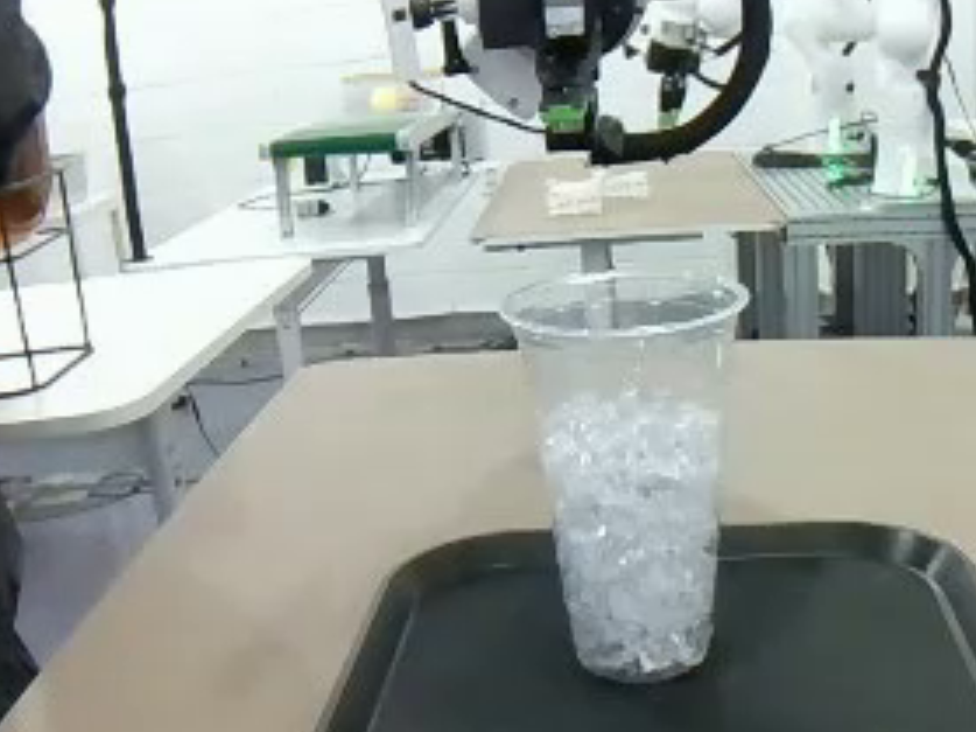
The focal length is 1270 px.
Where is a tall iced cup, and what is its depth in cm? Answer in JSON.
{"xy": [627, 348], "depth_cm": 42.3}
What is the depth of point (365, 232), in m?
2.400
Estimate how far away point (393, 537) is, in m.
0.645
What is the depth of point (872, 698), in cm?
47.4
